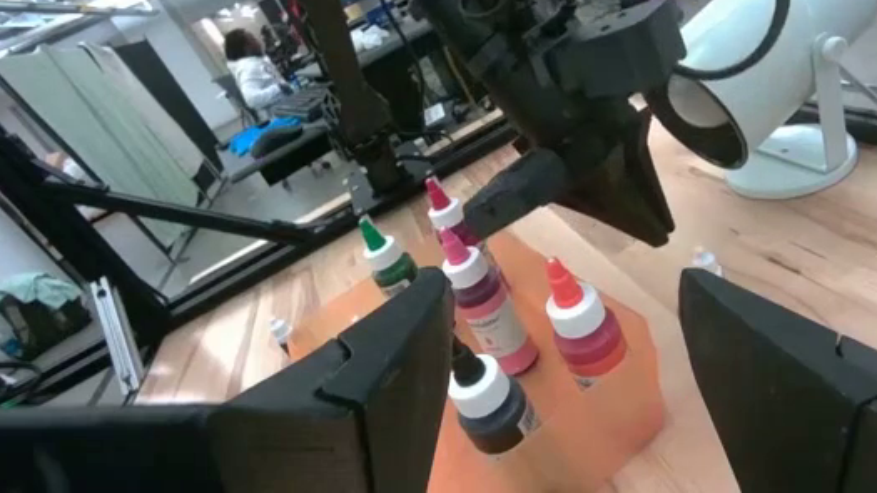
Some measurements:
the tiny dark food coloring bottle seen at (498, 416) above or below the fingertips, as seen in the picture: below
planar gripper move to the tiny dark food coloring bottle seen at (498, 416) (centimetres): left 1.9, down 12.6
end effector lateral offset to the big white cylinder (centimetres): right 14.3
